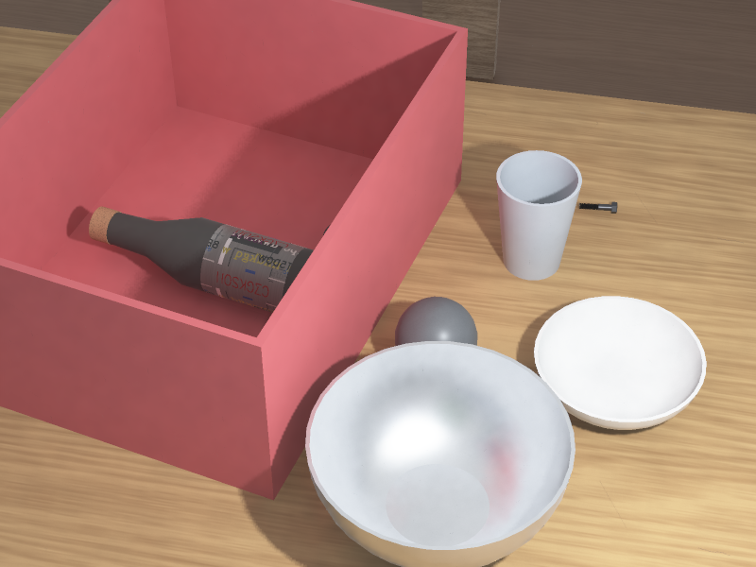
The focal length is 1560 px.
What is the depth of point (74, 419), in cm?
121.7
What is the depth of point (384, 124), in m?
1.424
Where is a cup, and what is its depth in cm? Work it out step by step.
Location: (532, 223)
Edge pixels: (513, 274), (546, 151)
Span in pixels = sqrt((546 - 513)^2 + (274 - 151)^2) = 127 px
Physical span ≈ 10.9 cm
Depth = focal length * physical span / span in pixels = 1560 * 10.9 / 127 = 133.9 cm
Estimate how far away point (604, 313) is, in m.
1.284
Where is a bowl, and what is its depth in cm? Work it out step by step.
Location: (439, 454)
Edge pixels: (306, 454), (574, 454)
Span in pixels = 574 - 306 = 268 px
Physical span ≈ 19.2 cm
Depth = focal length * physical span / span in pixels = 1560 * 19.2 / 268 = 111.8 cm
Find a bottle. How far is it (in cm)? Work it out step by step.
Location: (208, 255)
Edge pixels: (186, 285), (206, 218)
Span in pixels = sqrt((206 - 186)^2 + (285 - 218)^2) = 70 px
Physical span ≈ 5.9 cm
Depth = focal length * physical span / span in pixels = 1560 * 5.9 / 70 = 131.5 cm
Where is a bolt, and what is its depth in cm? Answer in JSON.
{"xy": [600, 207], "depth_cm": 140.5}
